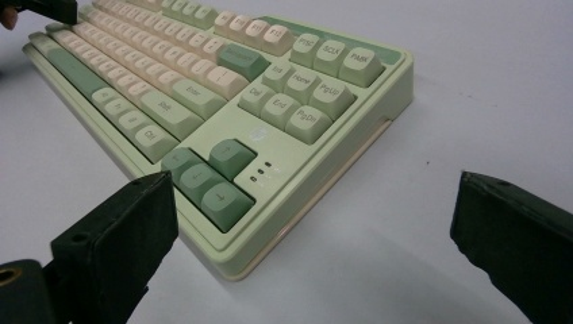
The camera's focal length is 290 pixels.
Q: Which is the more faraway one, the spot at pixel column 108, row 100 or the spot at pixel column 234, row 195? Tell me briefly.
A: Looks like the spot at pixel column 108, row 100.
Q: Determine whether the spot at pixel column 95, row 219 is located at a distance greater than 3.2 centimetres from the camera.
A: yep
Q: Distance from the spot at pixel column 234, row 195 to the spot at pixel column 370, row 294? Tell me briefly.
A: 6.9 centimetres or so.
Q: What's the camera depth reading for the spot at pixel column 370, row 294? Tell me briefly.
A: Maybe 11.7 centimetres.
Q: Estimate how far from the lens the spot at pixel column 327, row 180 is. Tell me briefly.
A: It's about 14.7 centimetres away.
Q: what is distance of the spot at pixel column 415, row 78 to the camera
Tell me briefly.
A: I'd say 19.5 centimetres.
